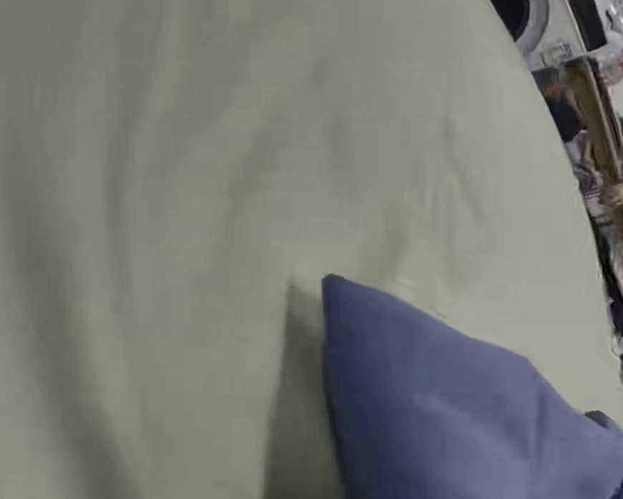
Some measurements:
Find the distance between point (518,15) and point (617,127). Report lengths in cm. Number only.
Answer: 64.2
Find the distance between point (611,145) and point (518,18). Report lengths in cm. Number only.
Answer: 63.8
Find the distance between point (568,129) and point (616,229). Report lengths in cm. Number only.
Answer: 85.3
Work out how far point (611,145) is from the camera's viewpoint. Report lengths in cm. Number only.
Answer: 127.3
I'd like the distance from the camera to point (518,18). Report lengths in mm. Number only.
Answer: 1100
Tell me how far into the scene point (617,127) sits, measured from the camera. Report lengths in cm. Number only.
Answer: 128.1
